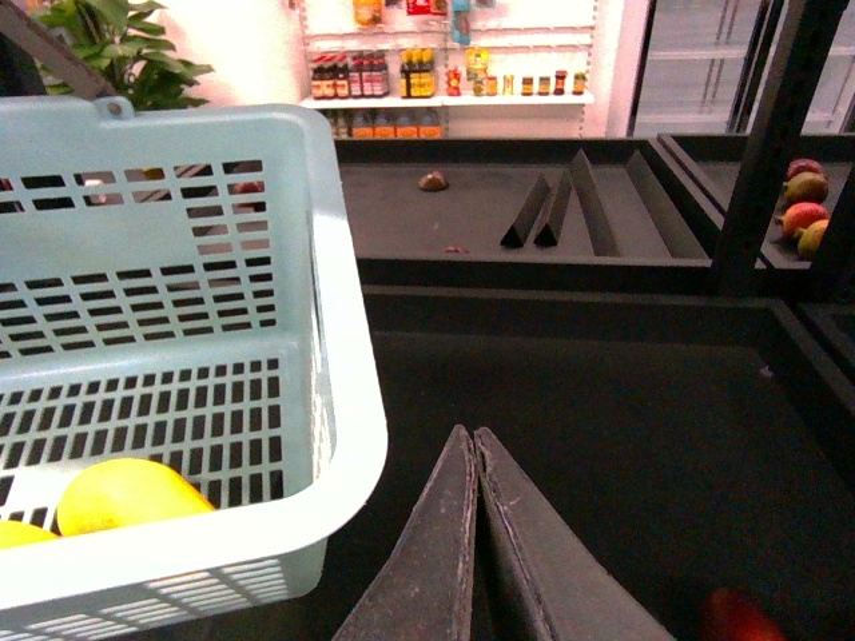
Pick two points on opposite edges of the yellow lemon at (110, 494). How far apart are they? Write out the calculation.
Actual size ≈ 7.2 cm
Opposite edges: (58, 503), (186, 481)
Size in pixels = sqrt((186 - 58)^2 + (503 - 481)^2) = 130 px
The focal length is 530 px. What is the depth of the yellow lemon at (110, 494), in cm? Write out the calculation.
Distance from the camera = focal length * actual size / size in pixels = 530 * 7.2 / 130 = 29.4 cm
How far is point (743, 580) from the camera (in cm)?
47.9
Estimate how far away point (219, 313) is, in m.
0.43
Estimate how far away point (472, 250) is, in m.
1.05
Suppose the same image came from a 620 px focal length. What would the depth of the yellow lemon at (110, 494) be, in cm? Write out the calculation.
Distance from the camera = focal length * actual size / size in pixels = 620 * 7.2 / 130 = 34.3 cm
